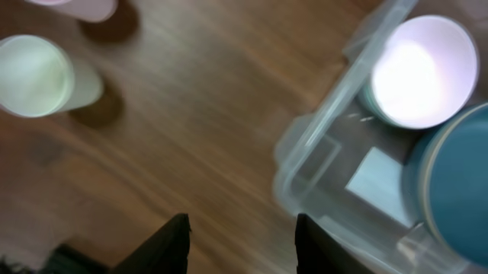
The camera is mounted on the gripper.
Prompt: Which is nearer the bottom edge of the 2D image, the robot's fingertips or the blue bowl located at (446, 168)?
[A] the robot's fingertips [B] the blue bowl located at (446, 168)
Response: [A] the robot's fingertips

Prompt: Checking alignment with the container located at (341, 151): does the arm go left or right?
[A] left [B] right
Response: [B] right

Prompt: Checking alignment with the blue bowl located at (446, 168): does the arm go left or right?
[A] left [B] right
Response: [B] right

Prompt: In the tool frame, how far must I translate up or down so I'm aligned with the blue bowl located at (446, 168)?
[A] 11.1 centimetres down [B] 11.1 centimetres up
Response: [A] 11.1 centimetres down

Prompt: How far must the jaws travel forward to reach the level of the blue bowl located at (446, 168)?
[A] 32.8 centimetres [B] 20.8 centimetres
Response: [B] 20.8 centimetres

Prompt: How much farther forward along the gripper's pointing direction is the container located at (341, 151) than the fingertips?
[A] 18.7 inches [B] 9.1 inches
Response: [B] 9.1 inches

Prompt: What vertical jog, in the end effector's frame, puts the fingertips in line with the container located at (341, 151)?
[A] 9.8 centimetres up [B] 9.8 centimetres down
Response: [B] 9.8 centimetres down

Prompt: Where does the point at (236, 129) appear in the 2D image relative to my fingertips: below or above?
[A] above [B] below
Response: [A] above

